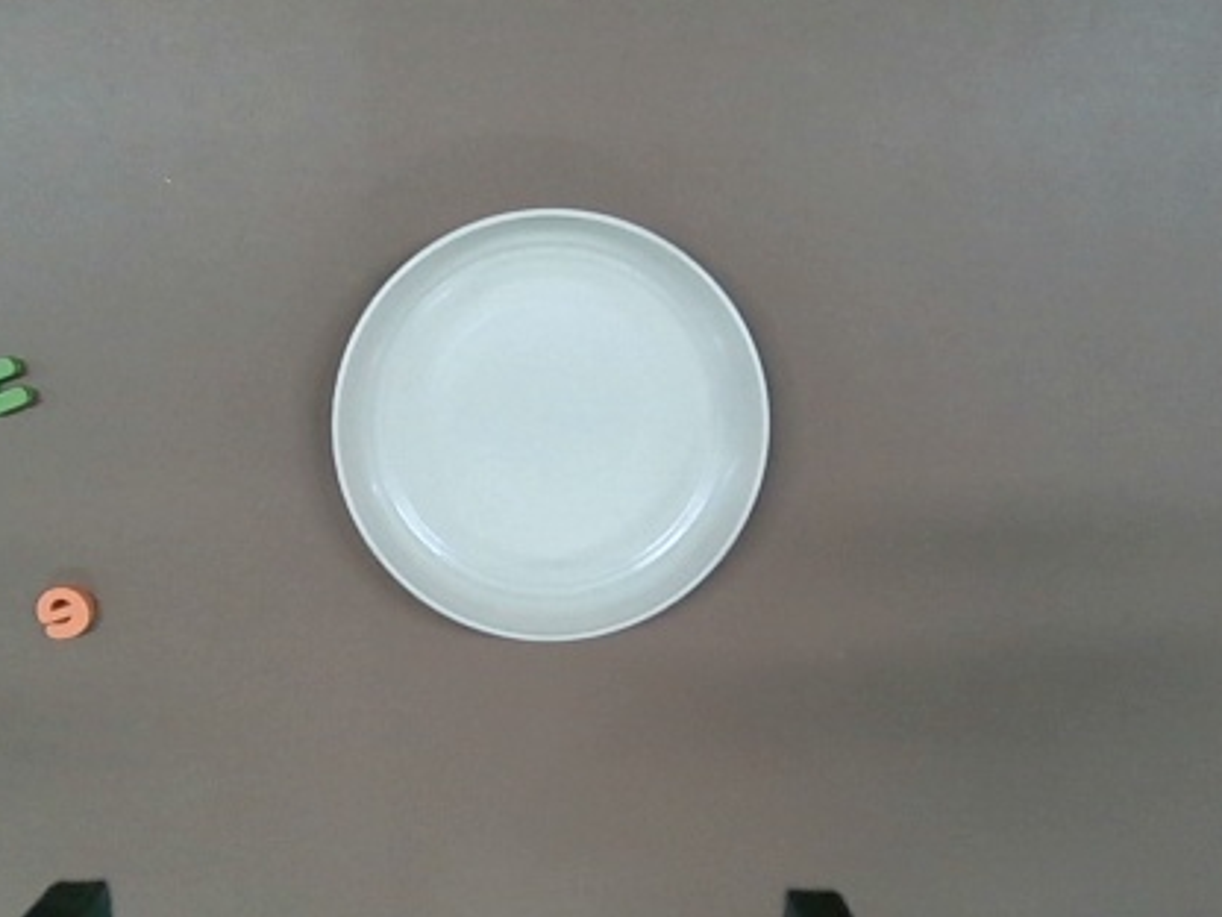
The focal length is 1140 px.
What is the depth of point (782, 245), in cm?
52.5
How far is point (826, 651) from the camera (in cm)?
56.4
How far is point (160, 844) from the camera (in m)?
0.585
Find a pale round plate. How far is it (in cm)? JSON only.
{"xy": [547, 421], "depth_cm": 53.6}
